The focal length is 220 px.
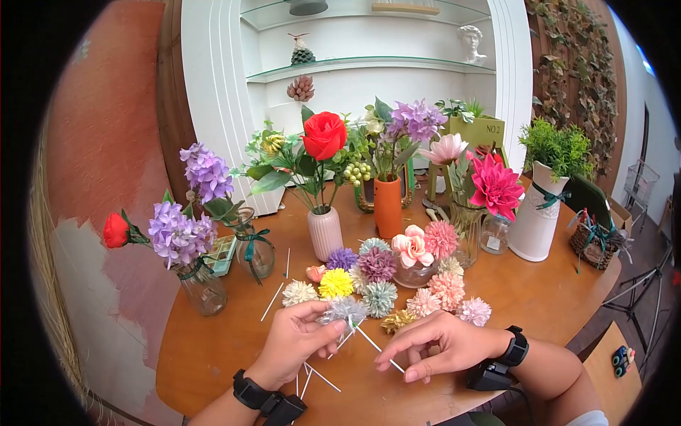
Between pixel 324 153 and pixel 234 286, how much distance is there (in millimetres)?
364

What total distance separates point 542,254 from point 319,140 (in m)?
0.525

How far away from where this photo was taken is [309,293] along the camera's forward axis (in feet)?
1.177

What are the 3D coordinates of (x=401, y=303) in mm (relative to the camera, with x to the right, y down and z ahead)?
(78, 141, 355)

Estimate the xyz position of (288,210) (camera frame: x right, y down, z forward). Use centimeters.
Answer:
(-20.9, -3.6, 65.4)

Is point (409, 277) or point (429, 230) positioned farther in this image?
point (409, 277)

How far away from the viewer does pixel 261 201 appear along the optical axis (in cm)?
60.6

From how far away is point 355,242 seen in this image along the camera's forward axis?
554mm

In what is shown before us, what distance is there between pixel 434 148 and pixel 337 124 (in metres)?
0.190

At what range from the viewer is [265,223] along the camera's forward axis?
607 mm

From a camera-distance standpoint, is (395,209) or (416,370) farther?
(395,209)

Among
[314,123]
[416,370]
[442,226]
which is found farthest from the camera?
[442,226]

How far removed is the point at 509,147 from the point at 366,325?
71.0 centimetres

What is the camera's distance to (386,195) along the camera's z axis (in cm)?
45.8

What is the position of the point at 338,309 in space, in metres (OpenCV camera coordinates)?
(-0.021, 0.101, 0.240)

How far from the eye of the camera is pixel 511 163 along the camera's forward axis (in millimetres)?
614

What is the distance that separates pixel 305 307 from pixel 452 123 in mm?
493

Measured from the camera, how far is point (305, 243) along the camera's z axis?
0.528 metres

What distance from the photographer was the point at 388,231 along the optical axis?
49.3cm

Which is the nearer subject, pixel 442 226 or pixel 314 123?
pixel 314 123

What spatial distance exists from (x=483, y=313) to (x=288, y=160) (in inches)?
14.49

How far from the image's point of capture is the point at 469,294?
0.362 metres

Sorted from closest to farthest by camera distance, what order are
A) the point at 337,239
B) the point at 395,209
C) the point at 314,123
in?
the point at 314,123
the point at 337,239
the point at 395,209
